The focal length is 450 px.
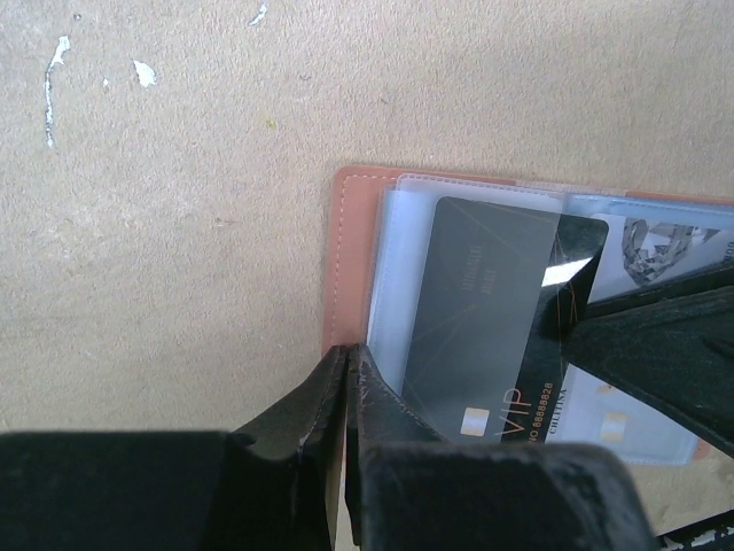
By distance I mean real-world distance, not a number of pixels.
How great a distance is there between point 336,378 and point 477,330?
0.191ft

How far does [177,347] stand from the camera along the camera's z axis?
0.476ft

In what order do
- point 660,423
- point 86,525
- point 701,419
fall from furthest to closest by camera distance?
point 660,423 > point 701,419 > point 86,525

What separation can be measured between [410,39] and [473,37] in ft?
0.07

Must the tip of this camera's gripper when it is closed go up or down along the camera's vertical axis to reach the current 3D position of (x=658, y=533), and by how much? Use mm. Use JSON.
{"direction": "down", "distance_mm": 88}

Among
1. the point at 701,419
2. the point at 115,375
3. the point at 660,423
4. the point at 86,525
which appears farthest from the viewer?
the point at 660,423

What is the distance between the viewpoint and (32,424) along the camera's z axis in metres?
0.14

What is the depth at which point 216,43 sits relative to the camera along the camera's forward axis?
0.414 feet

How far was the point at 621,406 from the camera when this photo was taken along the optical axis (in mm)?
163

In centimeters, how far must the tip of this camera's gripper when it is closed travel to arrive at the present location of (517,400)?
6.1

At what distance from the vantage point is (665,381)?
0.399 feet

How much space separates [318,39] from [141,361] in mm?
115

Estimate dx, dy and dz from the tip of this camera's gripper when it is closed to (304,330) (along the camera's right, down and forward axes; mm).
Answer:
(-15, -8, 2)

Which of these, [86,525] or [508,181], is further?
[508,181]

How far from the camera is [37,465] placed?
0.03 metres

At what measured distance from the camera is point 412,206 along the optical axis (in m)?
0.14

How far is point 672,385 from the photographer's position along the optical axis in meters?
0.12

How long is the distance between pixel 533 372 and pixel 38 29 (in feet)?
0.58

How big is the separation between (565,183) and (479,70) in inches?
1.87

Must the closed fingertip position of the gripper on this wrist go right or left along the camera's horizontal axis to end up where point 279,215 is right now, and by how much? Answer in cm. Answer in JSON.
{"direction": "left", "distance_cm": 2.1}

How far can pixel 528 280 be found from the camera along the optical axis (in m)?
0.14

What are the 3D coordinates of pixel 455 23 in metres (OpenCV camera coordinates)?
(0.025, -0.077, 0.134)

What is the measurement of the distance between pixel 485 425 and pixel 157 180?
13.4cm

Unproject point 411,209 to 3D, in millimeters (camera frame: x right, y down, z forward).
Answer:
(12, -22, 138)

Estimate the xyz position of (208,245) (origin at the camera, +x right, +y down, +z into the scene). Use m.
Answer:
(-0.051, -0.011, 0.139)

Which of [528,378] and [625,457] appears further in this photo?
[625,457]

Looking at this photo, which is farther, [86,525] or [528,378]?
[528,378]
